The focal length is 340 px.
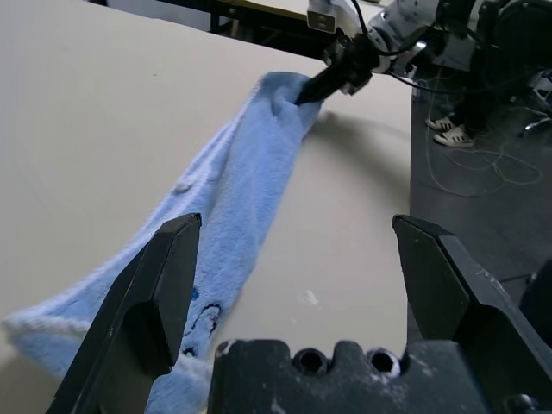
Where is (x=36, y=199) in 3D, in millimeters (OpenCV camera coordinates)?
(-200, -8, 283)

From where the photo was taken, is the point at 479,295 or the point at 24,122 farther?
the point at 24,122

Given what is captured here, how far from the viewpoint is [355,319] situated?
25.1 centimetres

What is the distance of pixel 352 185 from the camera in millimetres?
382

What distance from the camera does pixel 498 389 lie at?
0.073 meters

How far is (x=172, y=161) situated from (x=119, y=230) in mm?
109

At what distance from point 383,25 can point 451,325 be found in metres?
0.436

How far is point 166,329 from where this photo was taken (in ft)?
0.270

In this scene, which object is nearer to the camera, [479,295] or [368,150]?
[479,295]

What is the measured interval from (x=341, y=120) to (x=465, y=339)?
44.5 centimetres

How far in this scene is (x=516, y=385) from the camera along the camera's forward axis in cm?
6.9

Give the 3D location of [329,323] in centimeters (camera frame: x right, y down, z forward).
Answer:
(3.8, 8.3, 24.5)

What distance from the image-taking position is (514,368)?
2.75 inches

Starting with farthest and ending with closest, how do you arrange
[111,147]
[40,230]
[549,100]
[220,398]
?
[549,100]
[111,147]
[40,230]
[220,398]

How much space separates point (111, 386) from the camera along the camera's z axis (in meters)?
0.067

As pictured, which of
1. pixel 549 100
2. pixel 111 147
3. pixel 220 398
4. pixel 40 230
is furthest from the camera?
pixel 549 100

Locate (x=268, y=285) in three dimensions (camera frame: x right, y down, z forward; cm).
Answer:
(-0.6, 5.9, 26.2)

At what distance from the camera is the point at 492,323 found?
0.251ft

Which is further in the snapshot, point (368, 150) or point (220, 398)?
point (368, 150)

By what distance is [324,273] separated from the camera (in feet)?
0.916

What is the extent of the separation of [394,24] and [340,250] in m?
0.302

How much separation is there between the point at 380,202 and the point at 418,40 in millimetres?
219

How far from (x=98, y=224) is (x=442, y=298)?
26.3cm
